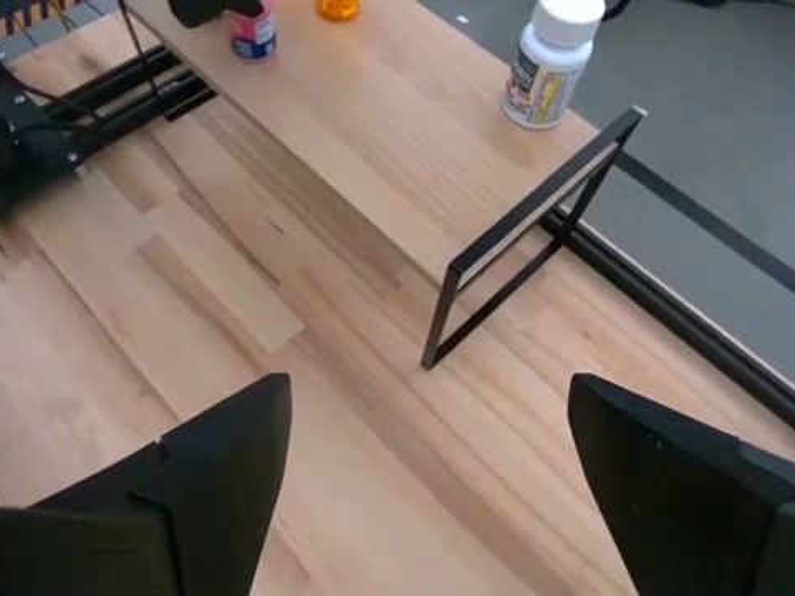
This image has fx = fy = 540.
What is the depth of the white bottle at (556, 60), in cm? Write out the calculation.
Actual span ≈ 4.7 cm
Endpoints: (519, 48), (582, 69)
Span in the image = √((582 − 519)² + (69 − 48)²) = 66 px
Distance from the camera = focal length × actual span / span in the image = 540 × 4.7 / 66 = 38.5 cm
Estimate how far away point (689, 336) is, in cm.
50.9
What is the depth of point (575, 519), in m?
0.439
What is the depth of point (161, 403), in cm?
46.1
